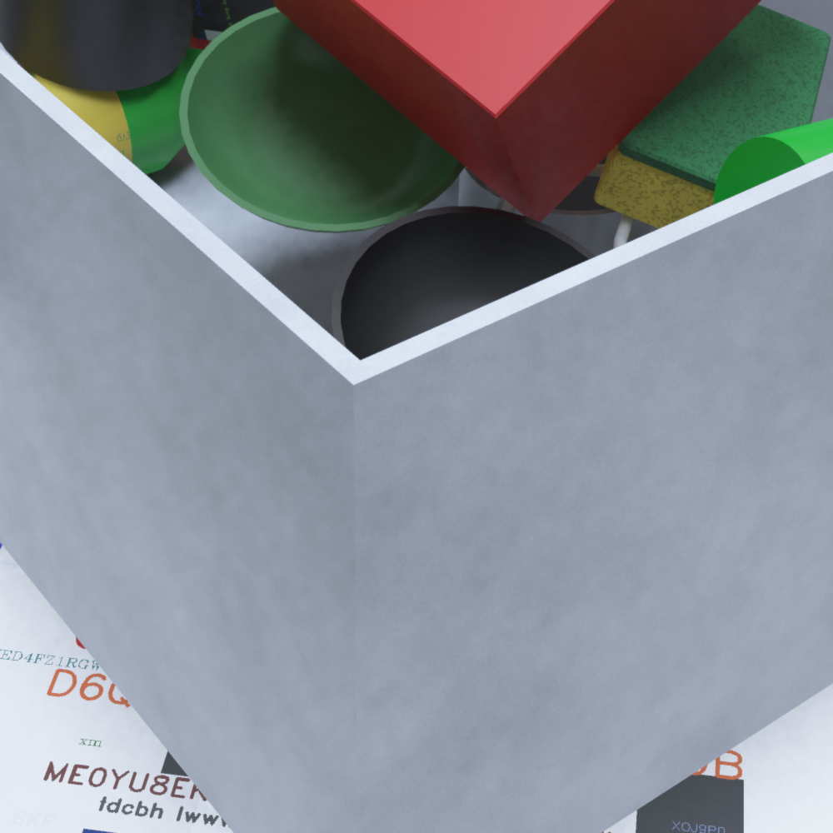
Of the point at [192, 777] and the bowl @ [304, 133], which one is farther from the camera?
the bowl @ [304, 133]
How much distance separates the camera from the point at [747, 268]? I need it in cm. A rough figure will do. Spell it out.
forty-two centimetres
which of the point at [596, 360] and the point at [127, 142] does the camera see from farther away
the point at [127, 142]
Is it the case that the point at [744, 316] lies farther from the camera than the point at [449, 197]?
no
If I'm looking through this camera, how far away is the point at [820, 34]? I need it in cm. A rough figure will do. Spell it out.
sixty-eight centimetres
